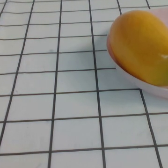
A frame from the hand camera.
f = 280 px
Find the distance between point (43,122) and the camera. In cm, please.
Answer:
From where the picture was taken, point (43,122) is about 28.5 cm away.
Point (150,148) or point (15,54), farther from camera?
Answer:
Measured from the camera, the farther of point (150,148) and point (15,54) is point (15,54).
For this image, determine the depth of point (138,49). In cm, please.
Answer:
In camera coordinates, point (138,49) has a depth of 29.0 cm.
